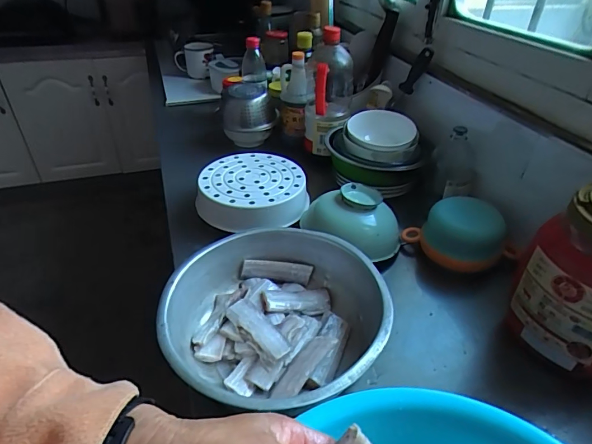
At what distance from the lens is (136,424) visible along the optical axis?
0.758 feet

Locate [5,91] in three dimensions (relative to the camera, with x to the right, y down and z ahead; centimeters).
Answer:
(-125.4, -56.1, 175.2)

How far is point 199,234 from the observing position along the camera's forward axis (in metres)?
0.73

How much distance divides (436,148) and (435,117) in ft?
0.43

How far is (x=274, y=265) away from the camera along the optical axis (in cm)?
60.7

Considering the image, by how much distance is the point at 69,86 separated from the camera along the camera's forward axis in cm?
182.3

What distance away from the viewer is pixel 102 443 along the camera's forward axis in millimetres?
217

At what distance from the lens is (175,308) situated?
0.51 metres

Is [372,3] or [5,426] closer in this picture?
[5,426]

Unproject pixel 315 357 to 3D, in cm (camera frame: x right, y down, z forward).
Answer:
(2.4, 16.7, 49.9)

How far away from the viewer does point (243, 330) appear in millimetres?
522

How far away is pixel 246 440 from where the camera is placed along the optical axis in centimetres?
23.3

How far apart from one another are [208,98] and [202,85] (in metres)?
0.12

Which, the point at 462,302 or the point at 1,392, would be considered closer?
the point at 1,392

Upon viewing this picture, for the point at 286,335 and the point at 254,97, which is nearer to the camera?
the point at 286,335

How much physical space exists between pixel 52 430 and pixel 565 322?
522mm

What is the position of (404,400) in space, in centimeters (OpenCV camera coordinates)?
(9.9, 16.1, 36.8)

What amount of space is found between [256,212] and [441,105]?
43.7 centimetres

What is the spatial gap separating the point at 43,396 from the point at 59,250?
1.98m

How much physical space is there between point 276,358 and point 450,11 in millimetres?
726

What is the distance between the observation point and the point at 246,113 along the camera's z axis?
933mm

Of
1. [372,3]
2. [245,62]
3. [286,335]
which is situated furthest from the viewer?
[372,3]

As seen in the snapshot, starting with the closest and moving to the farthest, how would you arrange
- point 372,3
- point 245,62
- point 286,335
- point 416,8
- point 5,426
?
1. point 5,426
2. point 286,335
3. point 416,8
4. point 245,62
5. point 372,3
